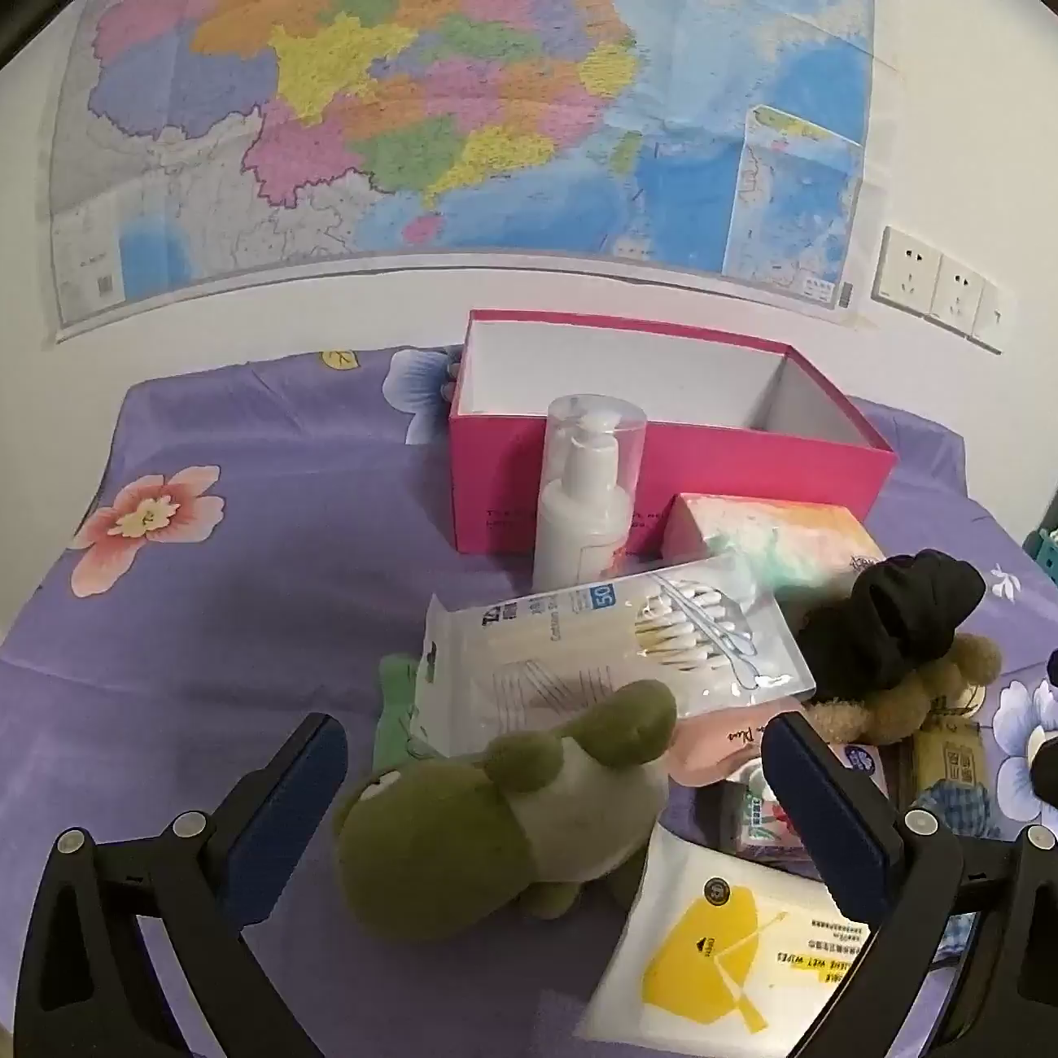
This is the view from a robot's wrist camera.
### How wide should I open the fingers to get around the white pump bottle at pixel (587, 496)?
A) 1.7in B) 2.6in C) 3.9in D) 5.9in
A

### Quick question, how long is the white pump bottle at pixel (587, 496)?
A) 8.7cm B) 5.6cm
A

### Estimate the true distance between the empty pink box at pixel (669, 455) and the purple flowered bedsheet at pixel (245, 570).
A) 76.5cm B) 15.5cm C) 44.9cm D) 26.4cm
D

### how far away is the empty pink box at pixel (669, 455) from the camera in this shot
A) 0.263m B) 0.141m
A

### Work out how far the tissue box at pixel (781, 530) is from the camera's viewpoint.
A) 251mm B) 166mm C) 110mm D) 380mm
A

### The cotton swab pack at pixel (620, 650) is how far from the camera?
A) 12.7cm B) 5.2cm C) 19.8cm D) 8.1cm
C

